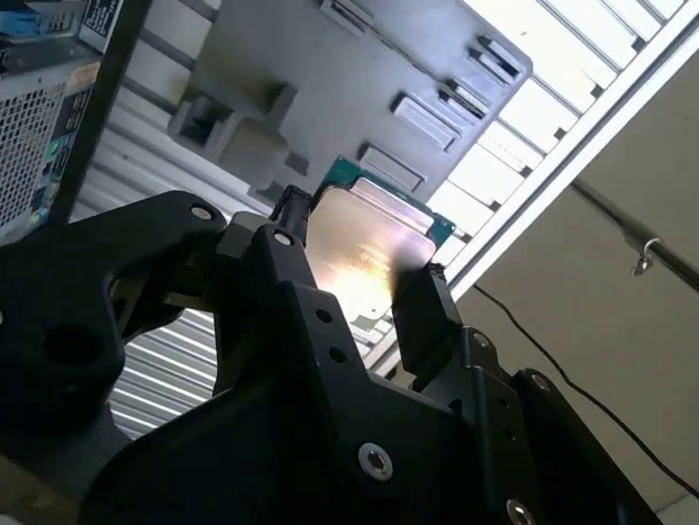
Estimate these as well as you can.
the surface at [523, 403] distance from viewpoint (cm) = 11
measured depth of the surface at [463, 403] (cm) = 9
depth of the surface at [452, 336] (cm) = 12
extra camera distance the surface at [551, 109] compared to the surface at [415, 404] (cm) = 28
measured depth of the surface at [504, 345] (cm) = 159
the surface at [283, 265] depth estimate (cm) = 10
